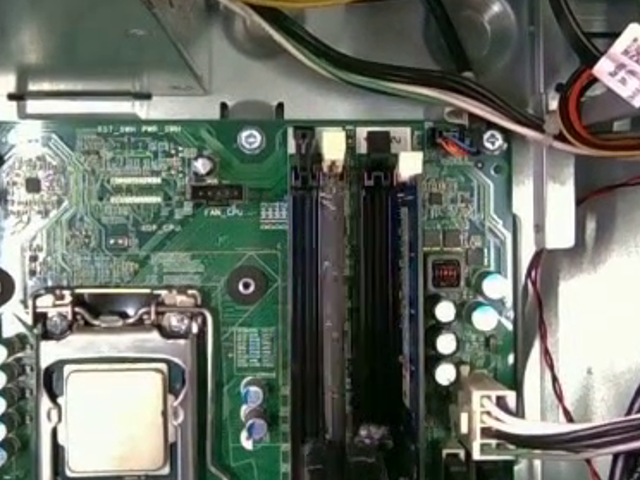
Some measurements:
Query: What is the depth value of the spot at pixel (492, 107)?
Result: 0.199 m
Query: Estimate how far from the lens the spot at pixel (236, 386) is.
Result: 0.207 m
Query: Distance of the spot at pixel (236, 386) relative to the spot at pixel (515, 221)?
Result: 0.101 m
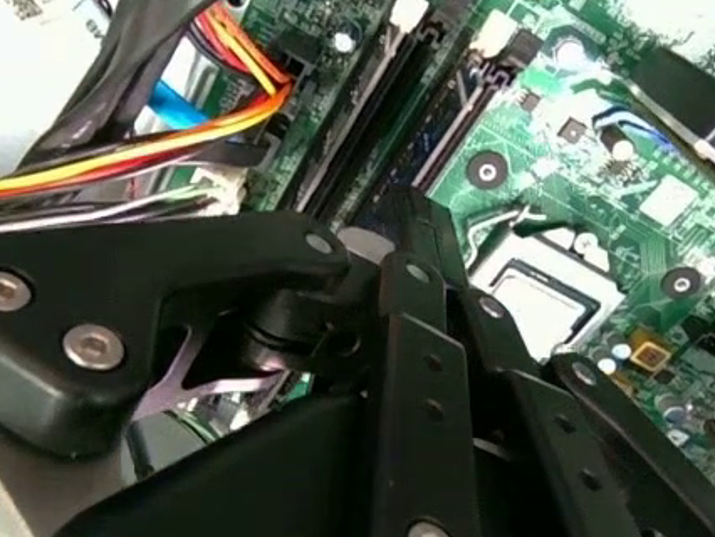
Query: What is the depth value of the spot at pixel (519, 213)?
Result: 0.199 m
Query: Estimate how far from the lens the spot at pixel (546, 467) is.
Result: 0.086 m
Query: Distance of the spot at pixel (611, 202) relative to the spot at pixel (381, 489)?
Result: 0.156 m
